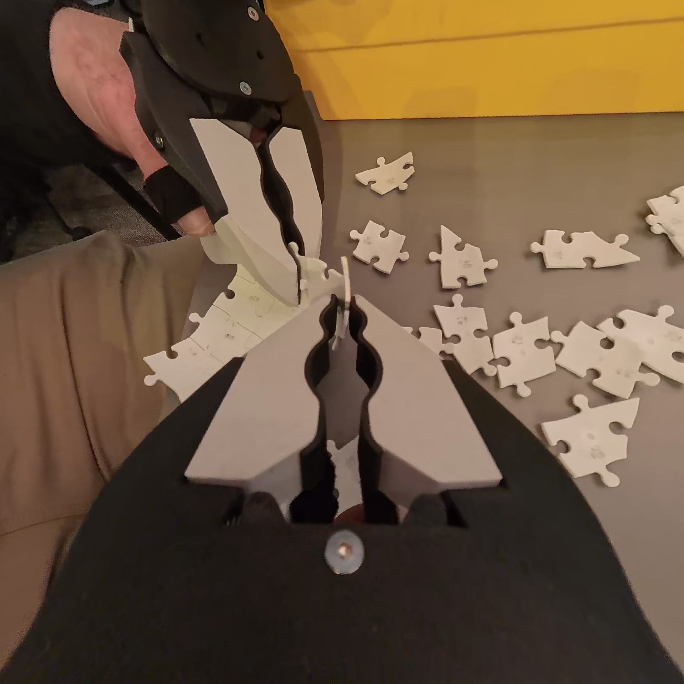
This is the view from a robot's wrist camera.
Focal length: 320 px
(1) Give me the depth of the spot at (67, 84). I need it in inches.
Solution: It's about 6.2 in away.
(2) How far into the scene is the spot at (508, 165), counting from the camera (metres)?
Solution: Depth: 0.200 m.
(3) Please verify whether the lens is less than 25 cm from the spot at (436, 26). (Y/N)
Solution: Y.
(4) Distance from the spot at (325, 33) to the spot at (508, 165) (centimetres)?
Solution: Straight line: 13.6 cm.
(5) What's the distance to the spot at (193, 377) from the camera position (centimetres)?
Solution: Its depth is about 17.6 cm.
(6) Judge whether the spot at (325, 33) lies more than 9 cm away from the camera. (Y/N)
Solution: Y.
